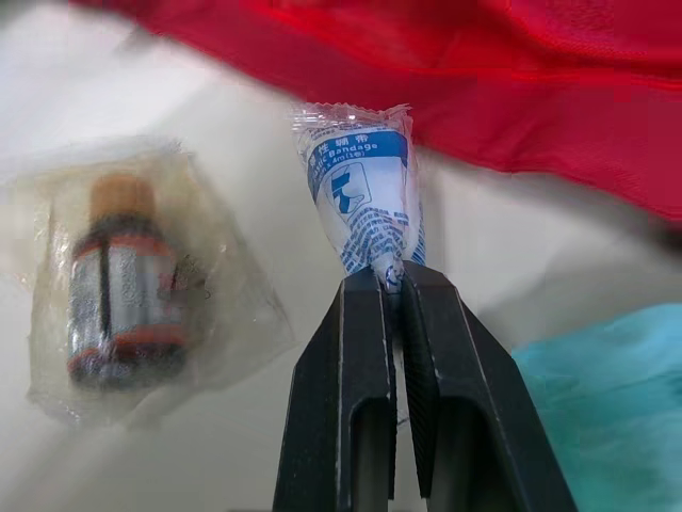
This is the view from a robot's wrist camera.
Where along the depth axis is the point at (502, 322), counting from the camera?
I'd estimate 0.116 metres.
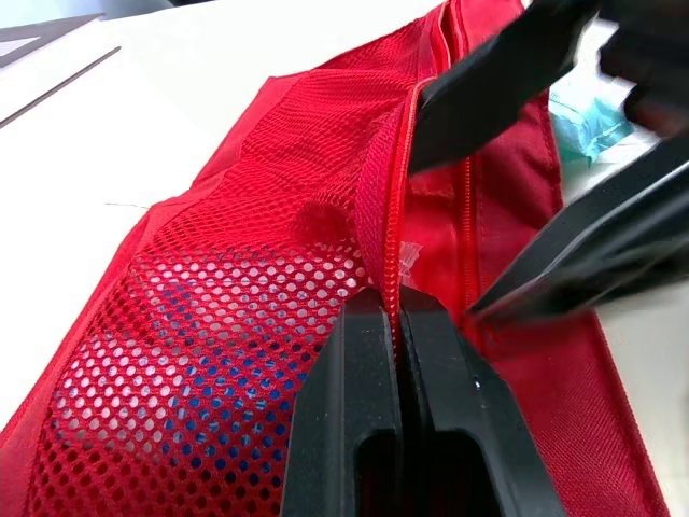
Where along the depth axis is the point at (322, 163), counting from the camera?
I'd estimate 0.158 metres.
